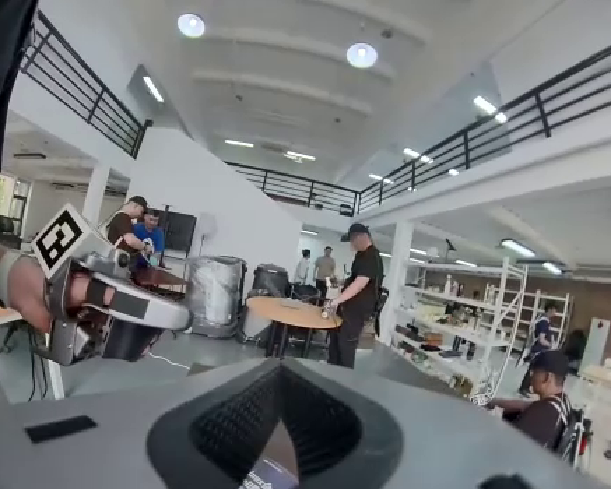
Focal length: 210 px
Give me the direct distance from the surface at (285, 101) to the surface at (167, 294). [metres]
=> About 5.70 meters, straight-line.
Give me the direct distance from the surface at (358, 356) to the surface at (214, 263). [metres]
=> About 2.58 meters, straight-line.
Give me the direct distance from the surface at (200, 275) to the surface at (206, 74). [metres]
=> About 5.11 meters, straight-line.
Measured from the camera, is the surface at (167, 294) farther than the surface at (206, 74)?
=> No
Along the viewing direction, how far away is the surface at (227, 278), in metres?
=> About 2.55 meters from the camera.
